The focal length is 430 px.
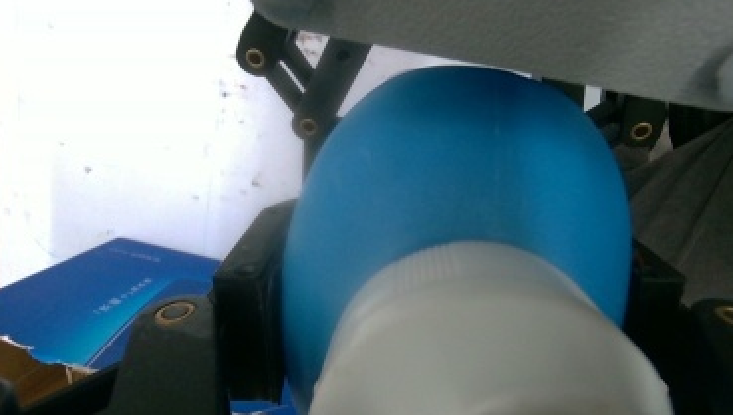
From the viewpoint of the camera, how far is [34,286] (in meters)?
0.31

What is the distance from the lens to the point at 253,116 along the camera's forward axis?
358 mm

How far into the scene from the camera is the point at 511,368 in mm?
44

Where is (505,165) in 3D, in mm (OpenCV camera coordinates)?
(23, -7, 71)

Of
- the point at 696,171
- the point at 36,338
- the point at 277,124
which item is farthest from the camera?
the point at 696,171

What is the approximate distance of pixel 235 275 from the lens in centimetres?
7.7

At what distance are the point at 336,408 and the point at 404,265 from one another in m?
0.02

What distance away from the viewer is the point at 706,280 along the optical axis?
416mm

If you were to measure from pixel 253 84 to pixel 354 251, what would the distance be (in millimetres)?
310

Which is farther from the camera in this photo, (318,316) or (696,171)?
(696,171)

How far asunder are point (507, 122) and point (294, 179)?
30.7 cm

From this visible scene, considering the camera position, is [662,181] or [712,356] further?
[662,181]

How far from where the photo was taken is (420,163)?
7.2 cm

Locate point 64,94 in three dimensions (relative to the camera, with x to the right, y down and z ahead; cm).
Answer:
(-25.9, -9.7, 37.6)

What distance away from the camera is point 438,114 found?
7.4 centimetres

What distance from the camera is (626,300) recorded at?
0.260 ft

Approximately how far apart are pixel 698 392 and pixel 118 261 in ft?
1.30

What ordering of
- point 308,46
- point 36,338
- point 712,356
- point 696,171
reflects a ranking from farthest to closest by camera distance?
point 696,171 → point 308,46 → point 36,338 → point 712,356

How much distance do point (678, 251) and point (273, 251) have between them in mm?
479

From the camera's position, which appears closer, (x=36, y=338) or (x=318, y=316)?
(x=318, y=316)

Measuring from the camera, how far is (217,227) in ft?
1.28

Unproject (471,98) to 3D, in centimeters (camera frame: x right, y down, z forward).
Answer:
(1.9, -1.9, 7.5)

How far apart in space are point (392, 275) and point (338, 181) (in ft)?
0.07
